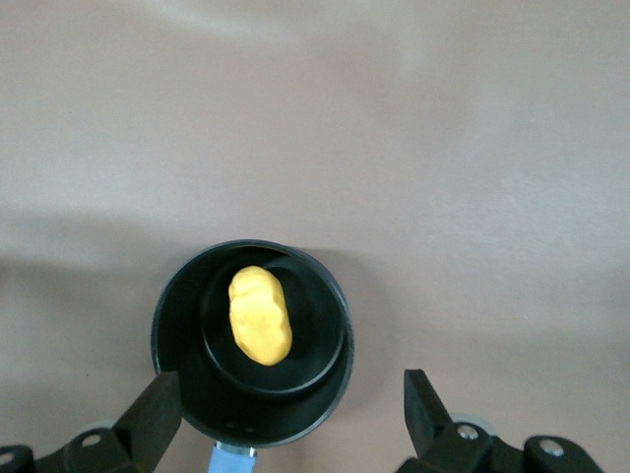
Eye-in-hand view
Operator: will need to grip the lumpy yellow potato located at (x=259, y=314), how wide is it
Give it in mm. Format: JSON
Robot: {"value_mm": 51}
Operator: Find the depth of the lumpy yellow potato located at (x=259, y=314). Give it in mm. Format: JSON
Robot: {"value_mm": 337}
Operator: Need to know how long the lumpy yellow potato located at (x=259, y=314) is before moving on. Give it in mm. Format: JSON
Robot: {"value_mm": 89}
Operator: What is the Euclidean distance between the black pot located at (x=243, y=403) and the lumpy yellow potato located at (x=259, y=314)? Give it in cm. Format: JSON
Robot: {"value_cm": 9.7}
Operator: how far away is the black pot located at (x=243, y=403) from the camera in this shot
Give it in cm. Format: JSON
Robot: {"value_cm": 36.4}
